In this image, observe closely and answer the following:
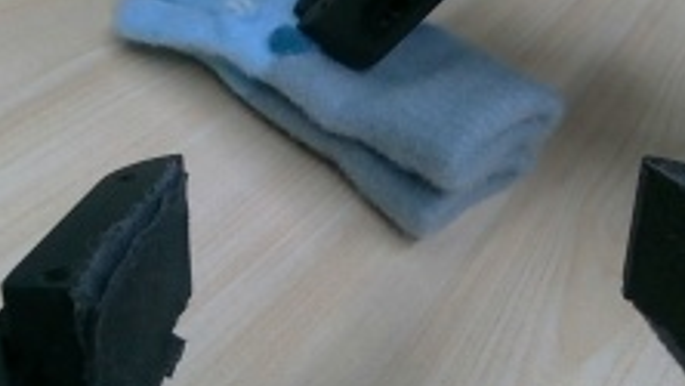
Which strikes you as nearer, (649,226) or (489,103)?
(649,226)

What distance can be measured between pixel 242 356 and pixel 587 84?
0.591 ft

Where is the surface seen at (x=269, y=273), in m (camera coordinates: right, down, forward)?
(-0.018, 0.020, 0.168)

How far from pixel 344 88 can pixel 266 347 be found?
7.2 centimetres

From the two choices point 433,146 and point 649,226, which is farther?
point 433,146

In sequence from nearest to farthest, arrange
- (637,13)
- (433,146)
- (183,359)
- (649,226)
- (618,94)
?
(649,226) < (183,359) < (433,146) < (618,94) < (637,13)

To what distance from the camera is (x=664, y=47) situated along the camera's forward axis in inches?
11.76

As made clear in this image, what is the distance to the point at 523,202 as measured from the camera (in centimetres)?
20.9

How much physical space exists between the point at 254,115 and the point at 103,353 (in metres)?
0.135

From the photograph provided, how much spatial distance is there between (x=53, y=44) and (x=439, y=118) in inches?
4.55

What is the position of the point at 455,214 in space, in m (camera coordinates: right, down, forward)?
(0.032, 0.006, 0.192)

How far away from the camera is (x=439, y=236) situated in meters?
0.190

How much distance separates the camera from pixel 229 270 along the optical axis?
16.5cm

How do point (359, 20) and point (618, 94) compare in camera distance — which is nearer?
point (359, 20)

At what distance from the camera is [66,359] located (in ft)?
0.223

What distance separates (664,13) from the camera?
12.59 inches

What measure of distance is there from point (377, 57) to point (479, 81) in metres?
0.030

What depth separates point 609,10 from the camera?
30.5cm

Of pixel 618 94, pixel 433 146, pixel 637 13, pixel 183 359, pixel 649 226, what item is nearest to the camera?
pixel 649 226

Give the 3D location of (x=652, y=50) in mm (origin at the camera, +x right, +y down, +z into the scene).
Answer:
(138, -63, 293)

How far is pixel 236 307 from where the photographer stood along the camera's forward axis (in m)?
0.159

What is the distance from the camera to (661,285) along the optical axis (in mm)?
92

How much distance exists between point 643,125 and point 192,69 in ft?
0.556
